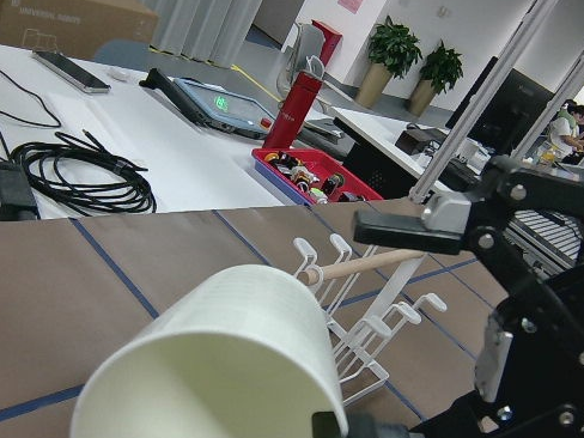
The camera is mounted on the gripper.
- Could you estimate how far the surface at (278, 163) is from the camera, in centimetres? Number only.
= 131.4
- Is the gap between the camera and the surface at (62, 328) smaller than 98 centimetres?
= yes
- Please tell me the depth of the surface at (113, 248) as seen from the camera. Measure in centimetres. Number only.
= 67.4
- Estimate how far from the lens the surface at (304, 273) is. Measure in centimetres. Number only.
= 47.6
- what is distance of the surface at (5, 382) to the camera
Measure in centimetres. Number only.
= 45.7
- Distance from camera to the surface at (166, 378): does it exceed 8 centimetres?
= yes
